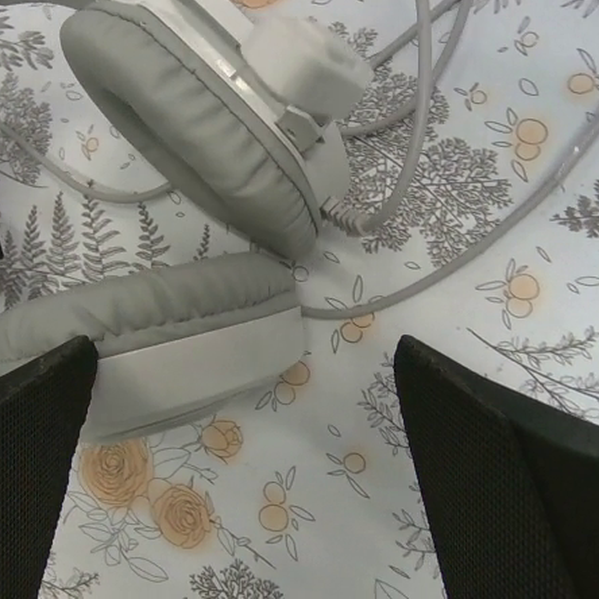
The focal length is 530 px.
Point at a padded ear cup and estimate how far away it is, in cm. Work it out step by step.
Position in the image: (170, 105)
Opposite edges: (77, 12), (312, 248)
Apparent size = √((312 - 77)² + (248 - 12)²) = 333 px
Physical size ≈ 10.2 cm
Distance from the camera = focal length · physical size / apparent size = 530 · 10.2 / 333 = 16.2 cm
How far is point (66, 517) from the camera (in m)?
0.26
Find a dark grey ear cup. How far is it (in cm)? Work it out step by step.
Position in the image: (149, 308)
Opposite edges: (128, 275), (146, 347)
Apparent size = √((146 - 128)² + (347 - 275)²) = 74 px
Physical size ≈ 2.2 cm
Distance from the camera = focal length · physical size / apparent size = 530 · 2.2 / 74 = 15.8 cm
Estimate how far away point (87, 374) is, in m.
0.14
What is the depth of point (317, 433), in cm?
21.8
